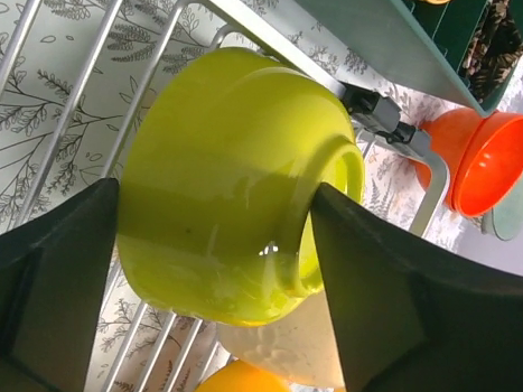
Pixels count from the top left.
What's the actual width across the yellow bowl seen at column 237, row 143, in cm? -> 6.0 cm
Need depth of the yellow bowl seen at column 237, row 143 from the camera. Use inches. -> 5.1 in
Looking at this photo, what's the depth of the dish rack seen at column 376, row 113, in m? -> 0.198 m
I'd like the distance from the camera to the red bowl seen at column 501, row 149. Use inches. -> 17.7 in
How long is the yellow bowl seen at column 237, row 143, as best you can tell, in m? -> 0.090 m
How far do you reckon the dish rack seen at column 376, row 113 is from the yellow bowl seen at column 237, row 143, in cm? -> 9.6 cm
